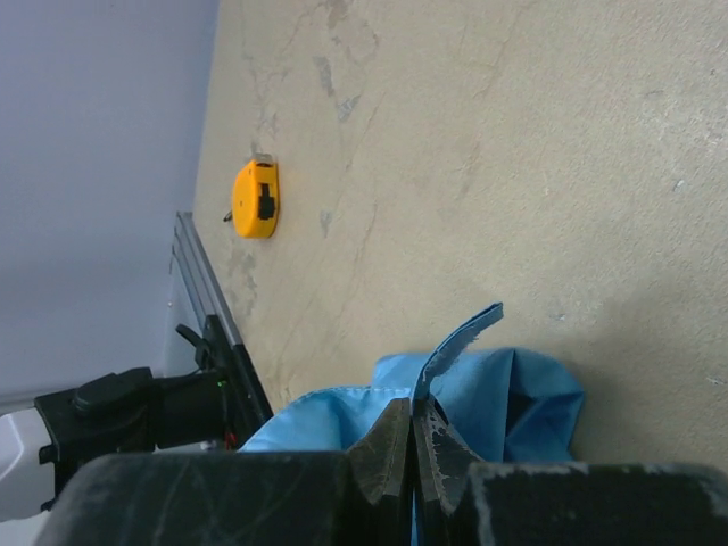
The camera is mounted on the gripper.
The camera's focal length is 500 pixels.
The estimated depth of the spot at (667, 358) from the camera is 0.13 meters.
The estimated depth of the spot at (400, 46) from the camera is 0.25 meters.
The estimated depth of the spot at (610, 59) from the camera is 0.15 meters.
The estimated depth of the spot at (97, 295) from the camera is 0.69 meters.
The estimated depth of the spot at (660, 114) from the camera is 0.14 meters.
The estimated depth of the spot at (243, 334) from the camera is 0.48 meters.
